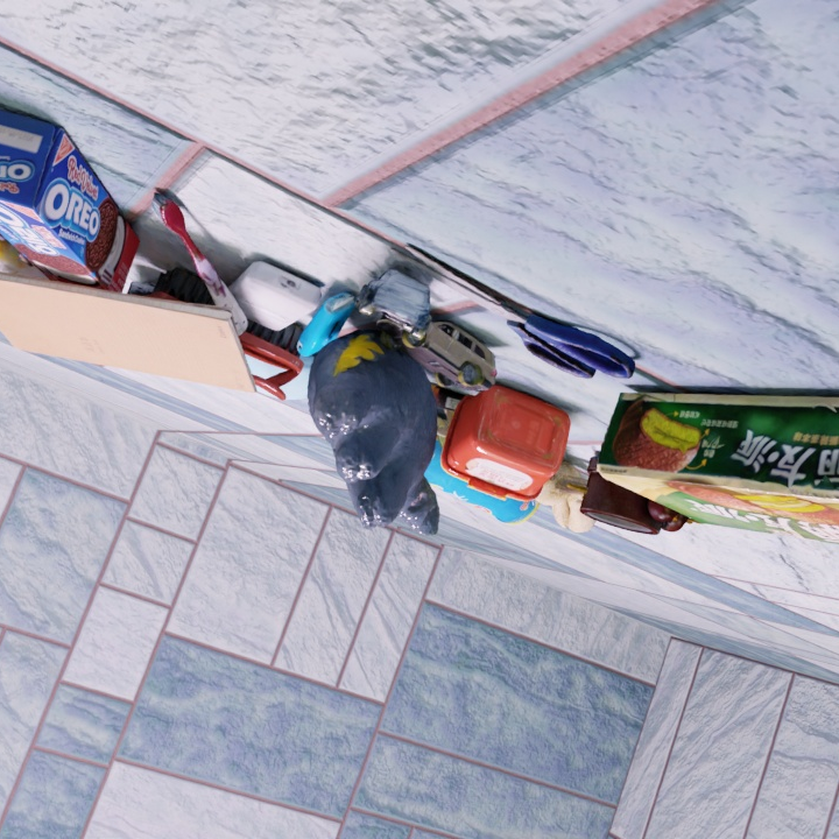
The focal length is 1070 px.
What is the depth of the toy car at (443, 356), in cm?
74.1
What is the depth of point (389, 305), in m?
0.65
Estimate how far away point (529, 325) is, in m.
0.63
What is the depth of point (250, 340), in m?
0.87
